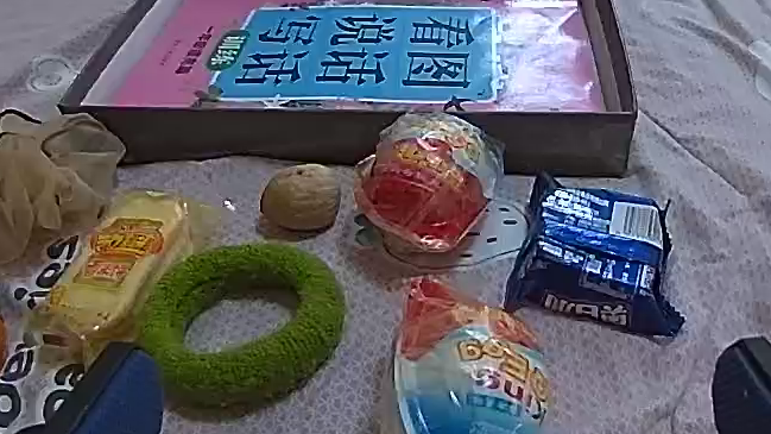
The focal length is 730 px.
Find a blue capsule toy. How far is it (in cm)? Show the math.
Pixel: (472, 395)
Endpoints: (389, 373), (542, 425)
Apparent span = √((542 - 389)² + (425 - 373)²) = 162 px
Real span ≈ 4.5 cm
Distance from the camera = focal length · real span / apparent span = 730 · 4.5 / 162 = 20.3 cm
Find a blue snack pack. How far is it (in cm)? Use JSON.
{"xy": [591, 253], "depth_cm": 27.4}
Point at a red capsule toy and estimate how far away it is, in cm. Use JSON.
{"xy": [433, 190], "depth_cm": 27.8}
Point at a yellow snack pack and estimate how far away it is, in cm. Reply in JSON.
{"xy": [115, 257], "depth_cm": 26.8}
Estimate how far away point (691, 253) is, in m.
0.301
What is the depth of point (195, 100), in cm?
40.4
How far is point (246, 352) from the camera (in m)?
0.225
